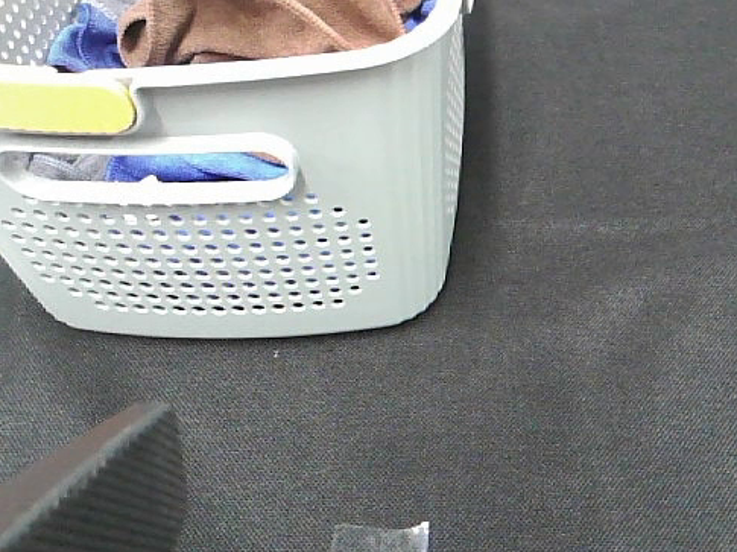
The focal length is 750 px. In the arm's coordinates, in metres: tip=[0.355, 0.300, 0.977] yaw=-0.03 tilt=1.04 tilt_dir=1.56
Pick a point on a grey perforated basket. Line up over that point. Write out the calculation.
Grey perforated basket: pixel (301, 213)
Going straight down, the gripper lands: below the picture
Offset right in the picture: about -0.078 m
Offset up in the picture: about 0.170 m
Picture right, in the arm's axes = (cos(yaw), sin(yaw)) = (cos(-0.03), sin(-0.03)) = (1.000, -0.030)
Picture up, in the arm's axes = (-sin(yaw), cos(yaw)) = (0.030, 1.000)
Move = offset right * picture right + offset up * picture up = -0.078 * (1.000, -0.030) + 0.170 * (0.030, 1.000) = (-0.073, 0.172) m
Goal = tip + move = (0.355, 0.300) + (-0.073, 0.172) = (0.282, 0.472) m
Distance to move = sqrt((-0.073)^2 + 0.172^2) = 0.187 m
Lined up before the move (within 0.02 m)? 0.187 >= 0.02, so no
